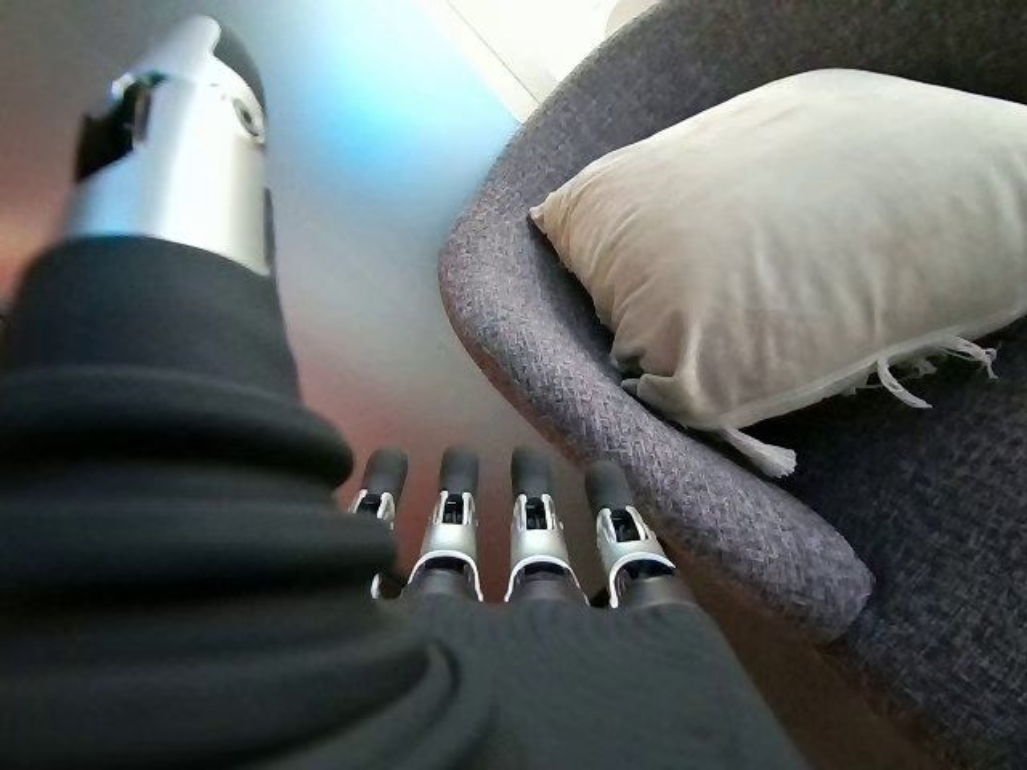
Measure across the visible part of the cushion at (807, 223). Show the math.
Physical size ≈ 29.7 cm
Opposite edges: (747, 94), (885, 387)
Size in pixels = √((885 - 747)² + (387 - 94)²) = 324 px
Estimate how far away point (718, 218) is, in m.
0.407
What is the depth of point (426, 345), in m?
0.892
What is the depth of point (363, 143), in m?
0.800
